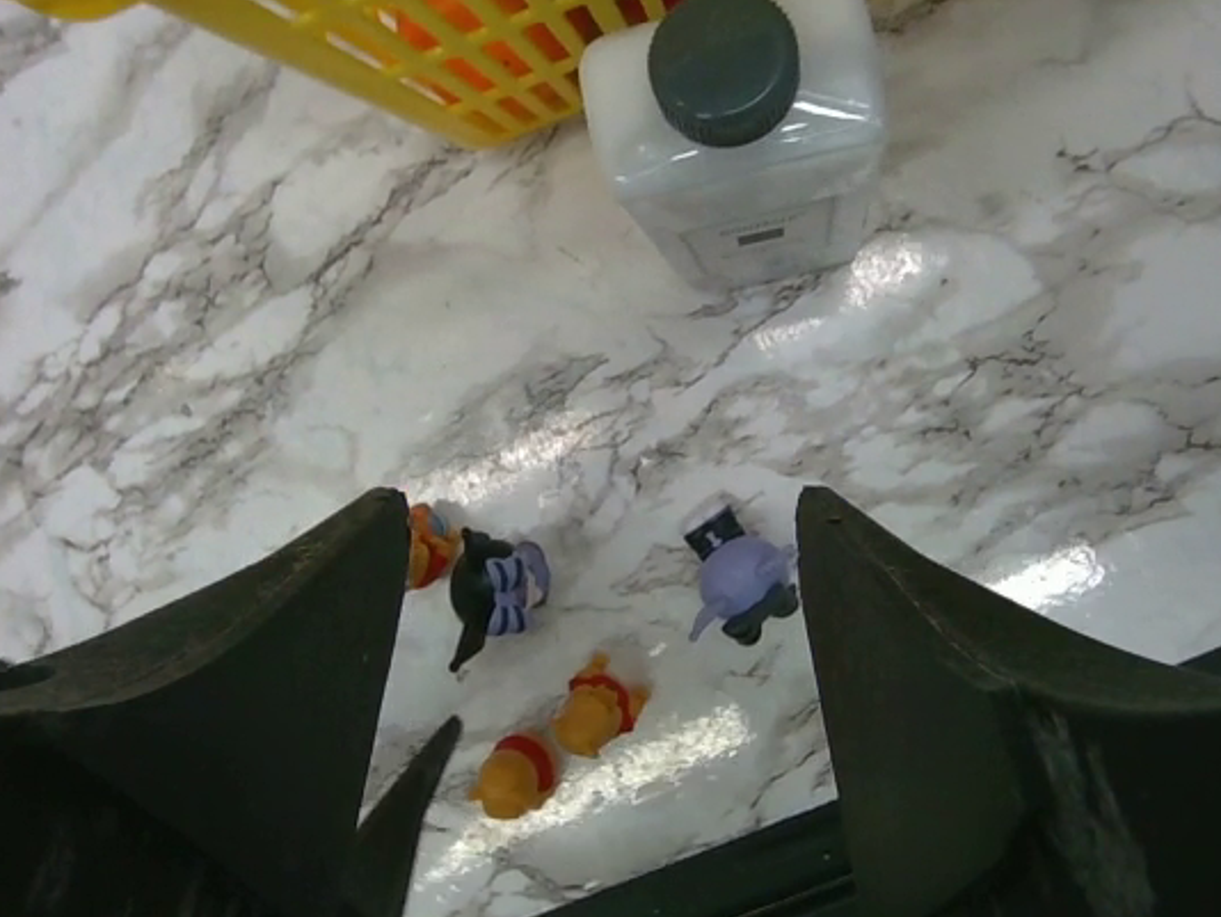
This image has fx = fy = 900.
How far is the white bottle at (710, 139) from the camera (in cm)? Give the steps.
Actual size: about 7.1 cm
Edge pixels: (600, 160), (883, 107)
Apparent size = sqrt((883 - 600)^2 + (160 - 107)^2) = 288 px
Depth = focal length * actual size / apparent size = 900 * 7.1 / 288 = 22.2 cm
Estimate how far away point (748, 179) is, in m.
0.230
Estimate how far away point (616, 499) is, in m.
0.390
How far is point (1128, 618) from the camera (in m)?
0.350
